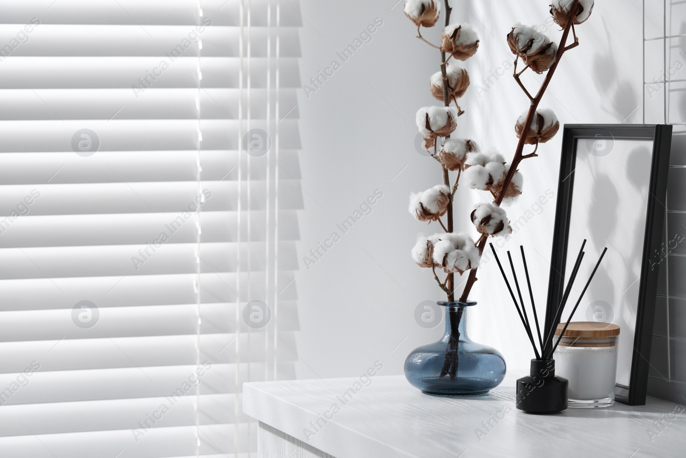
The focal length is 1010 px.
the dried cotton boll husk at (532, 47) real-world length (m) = 0.07
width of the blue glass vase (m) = 0.13
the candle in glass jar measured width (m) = 0.08
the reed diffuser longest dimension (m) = 0.20
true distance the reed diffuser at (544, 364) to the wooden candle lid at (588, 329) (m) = 0.07
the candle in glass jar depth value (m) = 1.24
